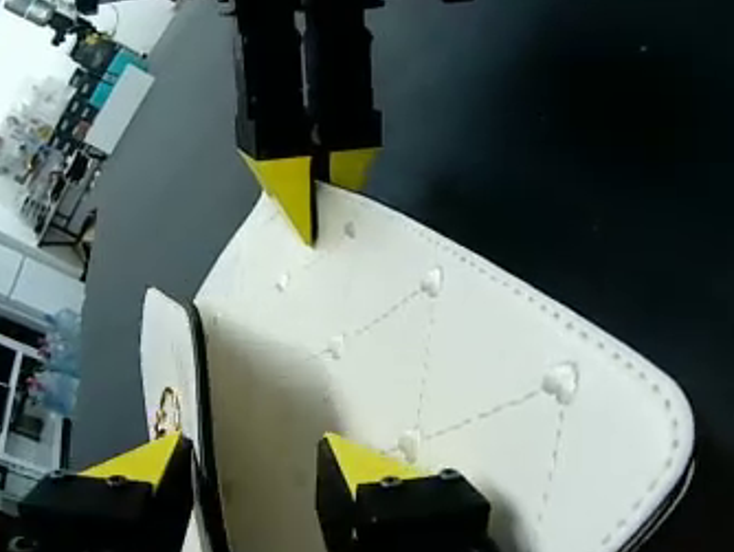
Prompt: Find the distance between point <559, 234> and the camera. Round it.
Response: Roughly 0.16 metres.

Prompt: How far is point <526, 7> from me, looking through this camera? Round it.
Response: Roughly 0.21 metres.

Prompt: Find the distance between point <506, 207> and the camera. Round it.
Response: Roughly 0.18 metres.

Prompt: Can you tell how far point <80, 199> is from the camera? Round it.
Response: Roughly 4.40 metres.

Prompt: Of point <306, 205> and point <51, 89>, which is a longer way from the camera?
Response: Point <51, 89>.

